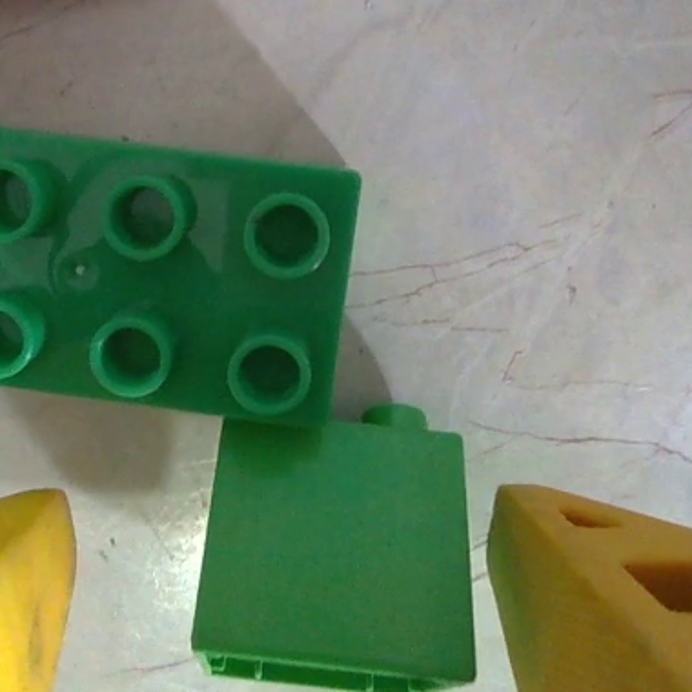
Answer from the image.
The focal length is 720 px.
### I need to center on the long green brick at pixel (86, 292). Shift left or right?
left

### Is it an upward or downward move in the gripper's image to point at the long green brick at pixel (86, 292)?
up

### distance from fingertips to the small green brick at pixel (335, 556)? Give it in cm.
1.2

